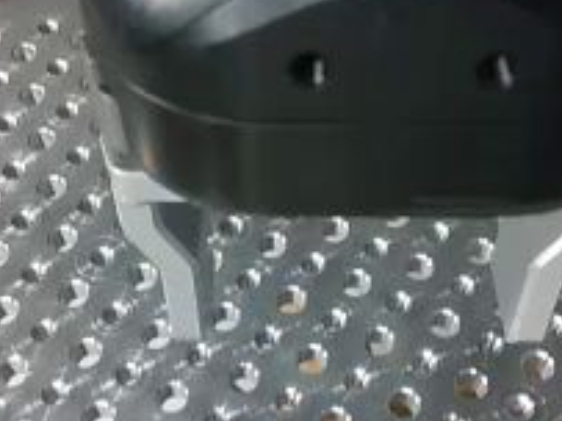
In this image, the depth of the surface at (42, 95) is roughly 292 millimeters.
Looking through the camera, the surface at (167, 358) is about 233 millimeters away.
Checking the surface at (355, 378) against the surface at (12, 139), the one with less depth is the surface at (355, 378).
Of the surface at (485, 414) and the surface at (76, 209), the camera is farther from the surface at (76, 209).
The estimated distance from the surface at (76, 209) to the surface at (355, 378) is 101 millimeters.
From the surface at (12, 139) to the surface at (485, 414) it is 171 millimeters.
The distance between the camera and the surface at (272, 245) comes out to 256 millimeters.
